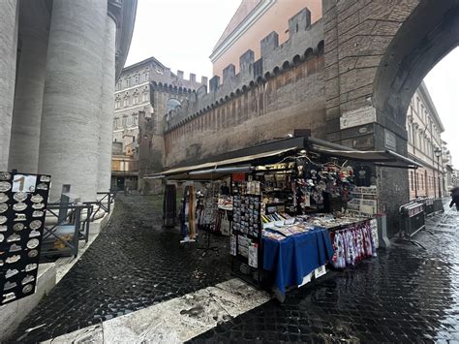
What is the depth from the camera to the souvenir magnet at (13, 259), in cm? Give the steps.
Edges: (5, 261), (20, 256)
True span across the view ≈ 18.4 cm
Span in pixels = √((20 - 5)² + (261 - 256)²) = 16 px
Focal length ≈ 200 px
Distance = focal length · true span / span in pixels = 200 · 18.4 / 16 = 230.0 cm
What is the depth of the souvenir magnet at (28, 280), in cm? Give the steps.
Edges: (21, 282), (34, 277)
True span across the view ≈ 16.4 cm
Span in pixels = √((34 - 21)² + (282 - 277)²) = 14 px
Distance = focal length · true span / span in pixels = 200 · 16.4 / 14 = 234.3 cm
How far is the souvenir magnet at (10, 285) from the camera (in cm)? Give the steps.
Edges: (3, 289), (16, 284)
True span across the view ≈ 16.2 cm
Span in pixels = √((16 - 3)² + (289 - 284)²) = 14 px
Distance = focal length · true span / span in pixels = 200 · 16.2 / 14 = 231.4 cm
